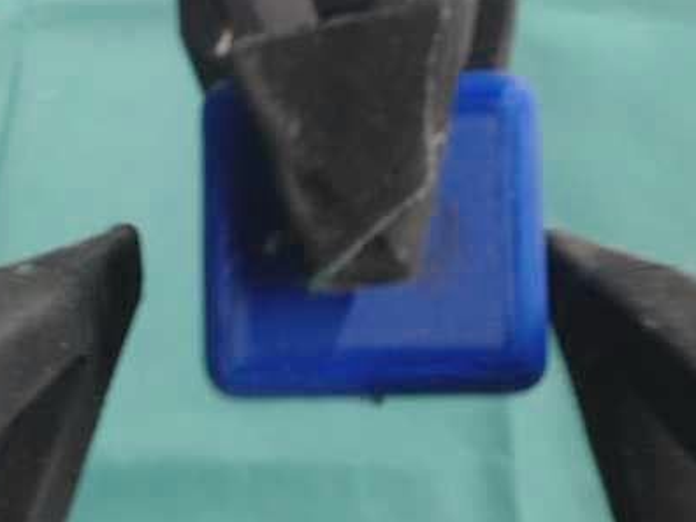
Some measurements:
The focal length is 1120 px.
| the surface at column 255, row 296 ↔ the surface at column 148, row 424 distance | 35.5 cm |
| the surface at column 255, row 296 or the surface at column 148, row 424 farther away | the surface at column 148, row 424 |
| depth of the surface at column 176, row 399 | 47.1 cm |
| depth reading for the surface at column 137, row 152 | 53.8 cm |
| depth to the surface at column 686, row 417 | 11.7 cm |
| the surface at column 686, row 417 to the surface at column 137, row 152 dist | 44.9 cm |
